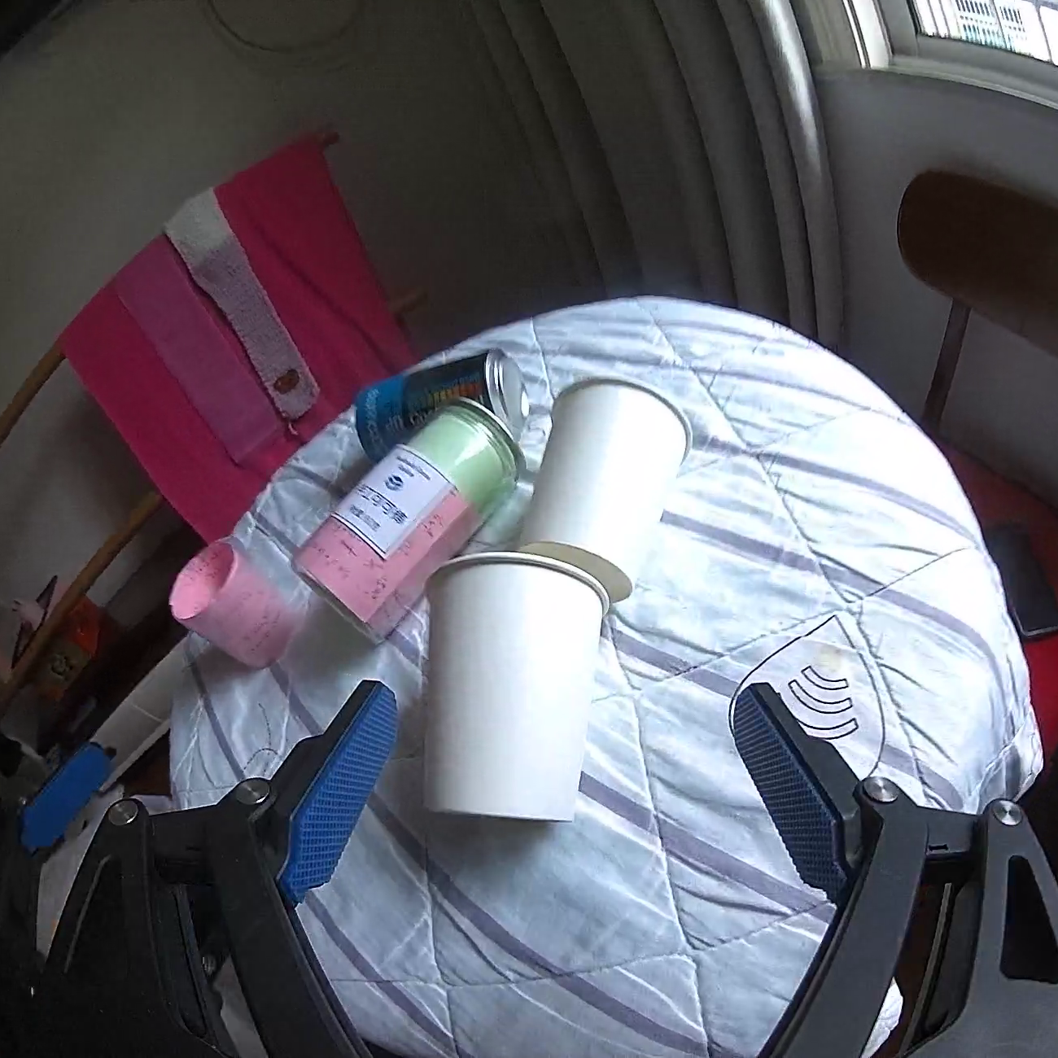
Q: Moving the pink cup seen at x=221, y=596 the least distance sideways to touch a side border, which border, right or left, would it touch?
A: left
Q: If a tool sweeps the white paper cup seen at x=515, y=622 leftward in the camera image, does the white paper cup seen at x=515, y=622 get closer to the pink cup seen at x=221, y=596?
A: yes
